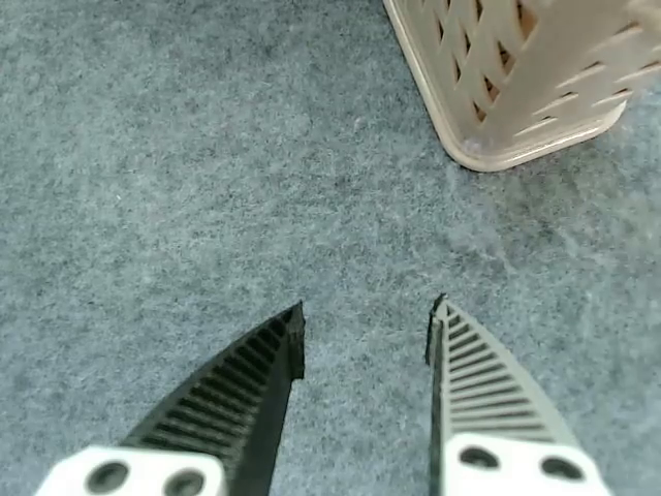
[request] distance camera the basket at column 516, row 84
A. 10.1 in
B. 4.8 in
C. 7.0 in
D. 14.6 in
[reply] B
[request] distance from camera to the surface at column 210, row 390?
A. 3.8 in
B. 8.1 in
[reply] A
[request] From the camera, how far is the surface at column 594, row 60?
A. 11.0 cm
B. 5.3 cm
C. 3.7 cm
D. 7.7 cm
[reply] A
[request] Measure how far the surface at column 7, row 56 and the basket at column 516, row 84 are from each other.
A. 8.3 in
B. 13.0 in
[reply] A
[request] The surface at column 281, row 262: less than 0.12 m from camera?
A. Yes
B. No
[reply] B
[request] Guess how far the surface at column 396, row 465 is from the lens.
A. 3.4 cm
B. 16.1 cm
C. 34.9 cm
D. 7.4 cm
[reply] B
